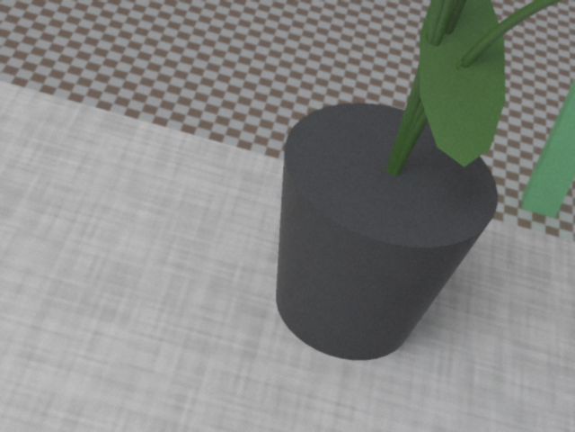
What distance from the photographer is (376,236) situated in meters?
0.43

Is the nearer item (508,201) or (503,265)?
(503,265)

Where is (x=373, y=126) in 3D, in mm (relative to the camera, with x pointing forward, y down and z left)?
(476, -35, -34)

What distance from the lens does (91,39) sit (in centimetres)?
214.6

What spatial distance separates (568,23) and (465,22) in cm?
223.0

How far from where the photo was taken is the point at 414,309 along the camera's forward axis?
0.47m

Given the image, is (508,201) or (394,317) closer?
(394,317)

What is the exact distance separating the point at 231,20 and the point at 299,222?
1883mm

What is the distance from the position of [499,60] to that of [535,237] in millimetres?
169

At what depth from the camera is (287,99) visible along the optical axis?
213.8cm

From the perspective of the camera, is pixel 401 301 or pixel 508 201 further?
pixel 508 201

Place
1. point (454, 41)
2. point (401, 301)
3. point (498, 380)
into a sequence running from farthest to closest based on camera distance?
point (498, 380)
point (401, 301)
point (454, 41)

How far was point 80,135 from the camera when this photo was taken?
1.812ft

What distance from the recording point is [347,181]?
447 mm

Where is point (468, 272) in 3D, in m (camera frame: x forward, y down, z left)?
(0.539, 0.025, -0.080)

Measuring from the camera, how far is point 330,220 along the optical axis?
430mm

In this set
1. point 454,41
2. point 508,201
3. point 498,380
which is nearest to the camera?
point 454,41

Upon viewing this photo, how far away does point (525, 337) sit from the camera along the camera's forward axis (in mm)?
516

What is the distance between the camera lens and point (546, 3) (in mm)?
384

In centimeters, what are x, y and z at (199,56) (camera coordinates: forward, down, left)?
(217.8, -28.5, 15.8)

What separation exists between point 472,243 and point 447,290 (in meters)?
0.08

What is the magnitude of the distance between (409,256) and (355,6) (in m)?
2.04

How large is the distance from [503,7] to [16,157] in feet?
7.01
